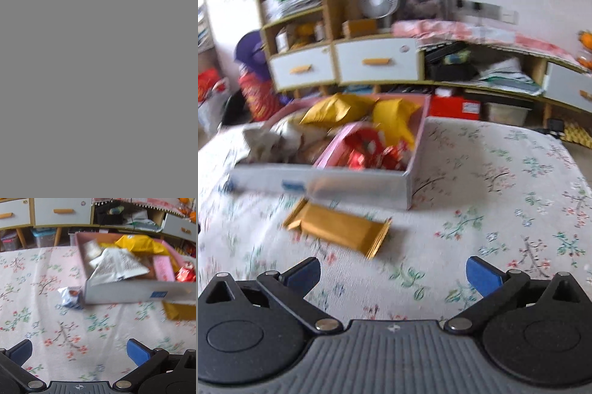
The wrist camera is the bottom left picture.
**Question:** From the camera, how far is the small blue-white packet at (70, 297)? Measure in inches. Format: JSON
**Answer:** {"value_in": 8.5}

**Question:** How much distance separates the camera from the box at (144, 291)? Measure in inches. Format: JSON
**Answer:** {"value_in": 9.1}

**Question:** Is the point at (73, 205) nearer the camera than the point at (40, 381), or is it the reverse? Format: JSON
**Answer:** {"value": "point at (40, 381)"}

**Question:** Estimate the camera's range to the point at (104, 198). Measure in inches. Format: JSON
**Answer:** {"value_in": 32.2}

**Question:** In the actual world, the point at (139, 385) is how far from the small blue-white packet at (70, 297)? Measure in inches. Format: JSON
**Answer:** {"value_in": 6.7}

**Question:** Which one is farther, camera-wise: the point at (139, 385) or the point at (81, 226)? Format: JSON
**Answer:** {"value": "point at (81, 226)"}

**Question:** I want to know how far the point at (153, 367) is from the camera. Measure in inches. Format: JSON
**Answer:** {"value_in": 2.9}

